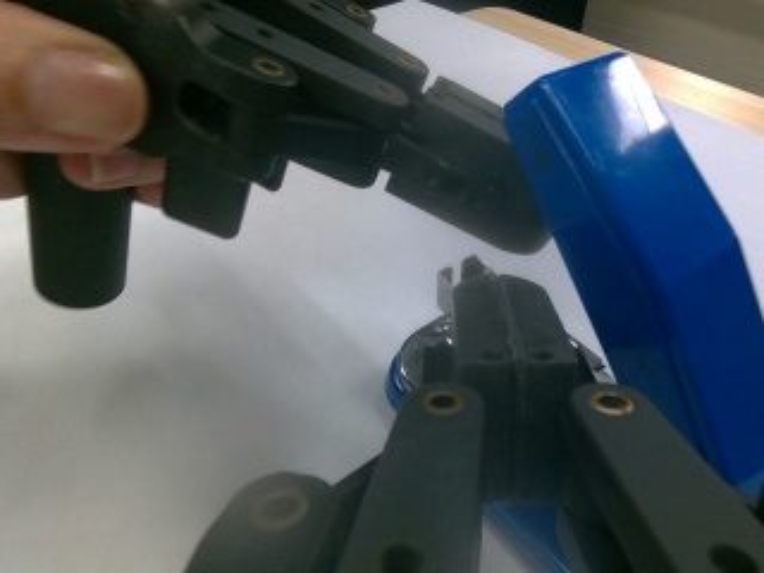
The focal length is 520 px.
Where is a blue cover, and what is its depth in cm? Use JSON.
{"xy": [641, 225], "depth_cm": 9.1}
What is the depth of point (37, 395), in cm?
17.1
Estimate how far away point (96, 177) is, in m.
0.108
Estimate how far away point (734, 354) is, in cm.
9.6
